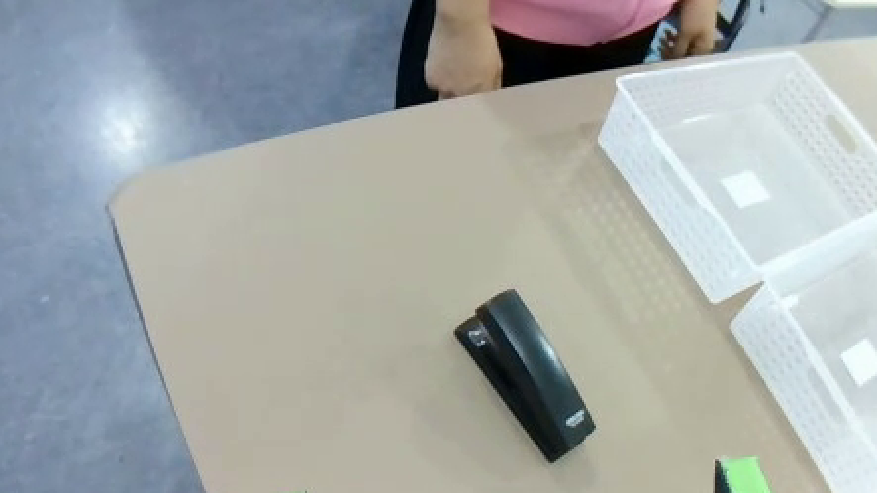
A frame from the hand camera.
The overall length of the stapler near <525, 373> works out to 4 inches.
